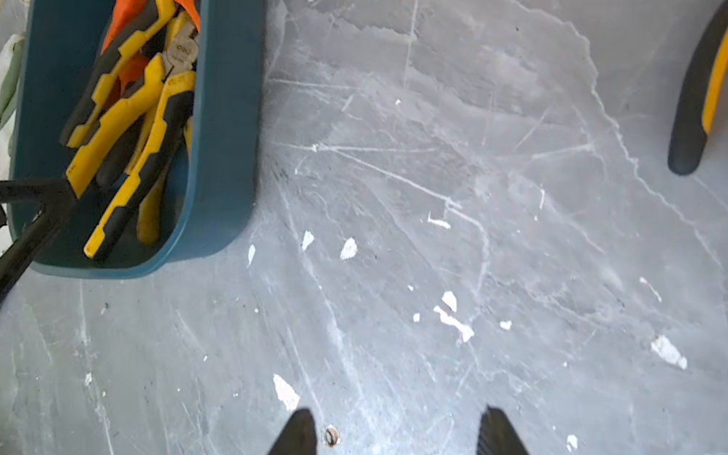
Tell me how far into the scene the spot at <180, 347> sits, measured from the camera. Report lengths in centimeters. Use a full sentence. The spot at <180, 347> is at a depth of 34.8 cm.
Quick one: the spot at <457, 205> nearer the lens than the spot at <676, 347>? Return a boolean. false
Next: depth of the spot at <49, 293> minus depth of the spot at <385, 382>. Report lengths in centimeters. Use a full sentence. From the viewpoint, the spot at <49, 293> is farther than the spot at <385, 382> by approximately 12.9 cm.
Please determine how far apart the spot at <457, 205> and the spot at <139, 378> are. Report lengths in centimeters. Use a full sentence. The Euclidean distance from the spot at <457, 205> to the spot at <139, 378> measures 25.1 cm.
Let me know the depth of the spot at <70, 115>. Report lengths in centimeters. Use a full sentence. The spot at <70, 115> appears at a camera distance of 34.6 cm.
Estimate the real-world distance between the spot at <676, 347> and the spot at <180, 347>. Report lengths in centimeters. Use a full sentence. The distance from the spot at <676, 347> to the spot at <180, 347> is 29.0 cm.
